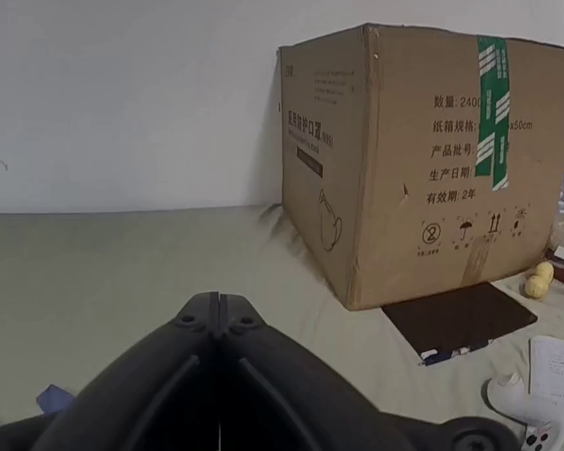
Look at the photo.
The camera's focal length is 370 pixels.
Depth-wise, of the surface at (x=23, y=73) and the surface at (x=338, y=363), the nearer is the surface at (x=338, y=363).
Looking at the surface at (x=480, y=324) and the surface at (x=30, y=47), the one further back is the surface at (x=30, y=47).
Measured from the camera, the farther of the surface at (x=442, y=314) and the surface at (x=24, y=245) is the surface at (x=24, y=245).
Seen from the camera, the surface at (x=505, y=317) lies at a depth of 63 centimeters.
